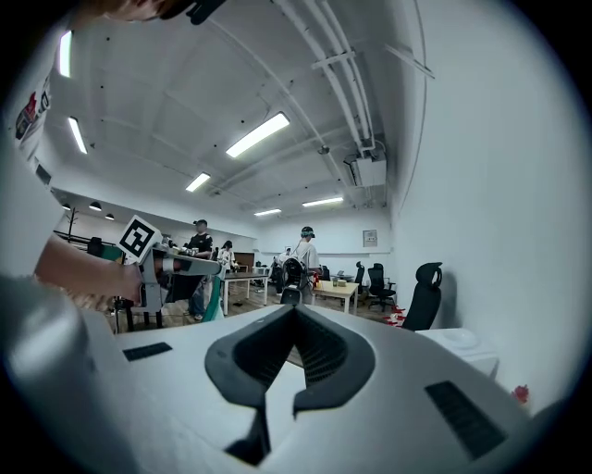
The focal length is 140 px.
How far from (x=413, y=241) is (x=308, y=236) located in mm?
1537

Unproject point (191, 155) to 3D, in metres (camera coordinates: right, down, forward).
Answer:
(-2.800, -2.158, 3.061)

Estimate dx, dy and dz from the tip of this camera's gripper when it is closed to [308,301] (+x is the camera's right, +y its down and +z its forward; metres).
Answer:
(0.230, 0.897, 1.759)

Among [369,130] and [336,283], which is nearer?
[369,130]

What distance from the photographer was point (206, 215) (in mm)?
4889

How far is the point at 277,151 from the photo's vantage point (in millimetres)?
2995

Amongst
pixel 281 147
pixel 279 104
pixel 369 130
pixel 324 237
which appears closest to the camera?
pixel 369 130

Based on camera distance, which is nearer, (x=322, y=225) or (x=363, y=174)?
(x=363, y=174)

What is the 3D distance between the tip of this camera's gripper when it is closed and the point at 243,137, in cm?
234.2

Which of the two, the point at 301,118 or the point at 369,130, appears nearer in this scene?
the point at 369,130

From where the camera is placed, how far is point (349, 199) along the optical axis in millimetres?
4410

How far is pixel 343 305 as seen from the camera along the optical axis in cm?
342.7

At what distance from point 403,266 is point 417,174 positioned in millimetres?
1849

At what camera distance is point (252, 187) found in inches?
177.39

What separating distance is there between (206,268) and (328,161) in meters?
3.543

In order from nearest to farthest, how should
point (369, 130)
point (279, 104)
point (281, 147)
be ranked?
point (369, 130) → point (279, 104) → point (281, 147)

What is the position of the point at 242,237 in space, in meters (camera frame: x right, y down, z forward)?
(-2.353, 0.149, 6.392)

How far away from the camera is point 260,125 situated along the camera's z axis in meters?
1.568

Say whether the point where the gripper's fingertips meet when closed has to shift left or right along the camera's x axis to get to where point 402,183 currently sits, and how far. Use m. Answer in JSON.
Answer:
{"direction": "right", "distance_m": 1.814}

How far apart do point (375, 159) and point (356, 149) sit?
1.382 ft

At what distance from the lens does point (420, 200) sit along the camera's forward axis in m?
1.171

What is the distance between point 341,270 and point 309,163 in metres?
3.427

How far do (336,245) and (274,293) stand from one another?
107.48 inches

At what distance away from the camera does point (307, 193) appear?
4.594 meters

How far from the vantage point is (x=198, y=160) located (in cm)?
326.8

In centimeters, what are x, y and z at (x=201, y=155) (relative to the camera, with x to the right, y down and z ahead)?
(-246.1, -213.3, 308.1)

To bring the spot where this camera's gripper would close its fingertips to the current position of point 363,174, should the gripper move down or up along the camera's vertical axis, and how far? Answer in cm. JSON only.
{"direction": "up", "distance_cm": 125.6}
